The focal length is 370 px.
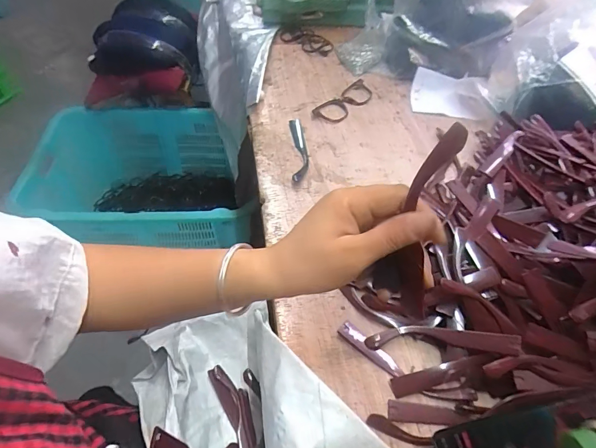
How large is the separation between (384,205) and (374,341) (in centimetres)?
20.8

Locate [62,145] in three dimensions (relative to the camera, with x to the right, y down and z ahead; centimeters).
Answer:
(-99.5, -33.2, 155.6)

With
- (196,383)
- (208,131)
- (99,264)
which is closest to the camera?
(99,264)

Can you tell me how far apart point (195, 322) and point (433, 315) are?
353mm

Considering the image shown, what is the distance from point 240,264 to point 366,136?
46.2 centimetres

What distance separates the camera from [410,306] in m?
0.44

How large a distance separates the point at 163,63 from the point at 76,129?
0.46 m

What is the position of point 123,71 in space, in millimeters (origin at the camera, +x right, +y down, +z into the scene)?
(-682, -595, 1446)

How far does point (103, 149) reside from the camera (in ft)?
5.37

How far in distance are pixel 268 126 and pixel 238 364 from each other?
0.42 meters

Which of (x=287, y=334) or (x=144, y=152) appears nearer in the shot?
(x=287, y=334)

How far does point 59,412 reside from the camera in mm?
234

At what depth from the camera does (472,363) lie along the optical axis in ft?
1.29

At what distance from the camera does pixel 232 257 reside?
0.31 m

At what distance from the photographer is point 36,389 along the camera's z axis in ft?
0.73

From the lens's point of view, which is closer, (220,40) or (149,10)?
(220,40)

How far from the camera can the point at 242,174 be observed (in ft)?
3.81

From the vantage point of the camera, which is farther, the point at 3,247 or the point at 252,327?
the point at 252,327

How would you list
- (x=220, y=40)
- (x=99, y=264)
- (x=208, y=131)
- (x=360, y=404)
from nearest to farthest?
1. (x=99, y=264)
2. (x=360, y=404)
3. (x=220, y=40)
4. (x=208, y=131)

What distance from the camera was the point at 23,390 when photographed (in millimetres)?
212

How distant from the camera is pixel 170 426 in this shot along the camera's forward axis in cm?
39.6

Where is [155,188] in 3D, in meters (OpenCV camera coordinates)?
(-0.711, -0.178, 1.840)

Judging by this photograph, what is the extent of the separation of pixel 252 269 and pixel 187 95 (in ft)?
4.65
